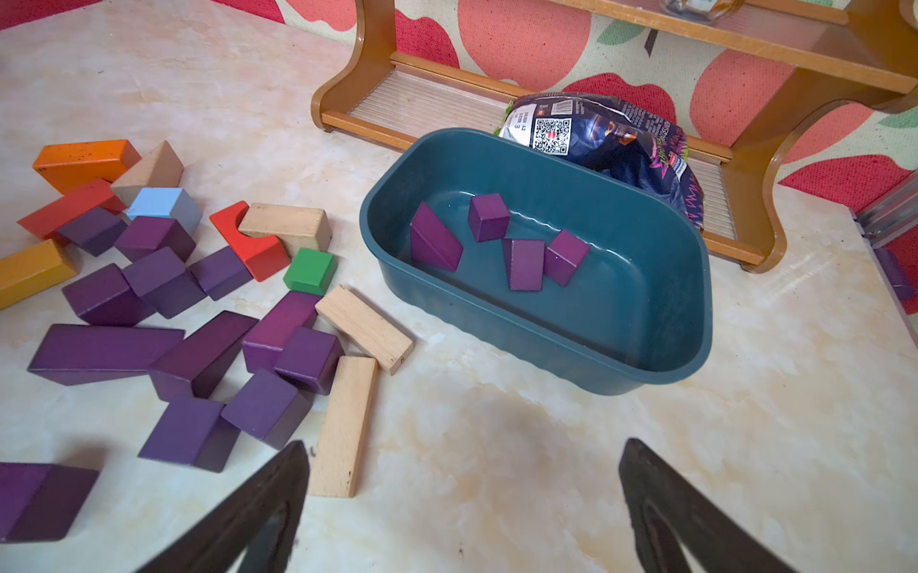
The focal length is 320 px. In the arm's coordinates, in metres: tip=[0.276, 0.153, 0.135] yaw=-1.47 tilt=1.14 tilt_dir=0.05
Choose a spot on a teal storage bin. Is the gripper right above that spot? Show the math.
Teal storage bin: at (546, 343)
Spot straight below the gripper: (441, 503)
Offset right in the picture ≈ 0.054 m
Offset up in the picture ≈ 0.070 m
Picture right, in the arm's axes = (cos(yaw), sin(yaw)) = (cos(-1.47), sin(-1.47)) = (0.101, -0.995)
Picture up, in the arm's axes = (-sin(yaw), cos(yaw)) = (0.995, 0.101)
Move = offset right × picture right + offset up × picture up = 0.054 × (0.101, -0.995) + 0.070 × (0.995, 0.101) = (0.075, -0.047) m
Target = tip + move = (0.276, 0.153) + (0.075, -0.047) = (0.351, 0.106) m
Distance to move = √(0.075² + (-0.047)²) = 0.089 m
Lined up (within 0.02 m)? 0.089 ≥ 0.02, so no
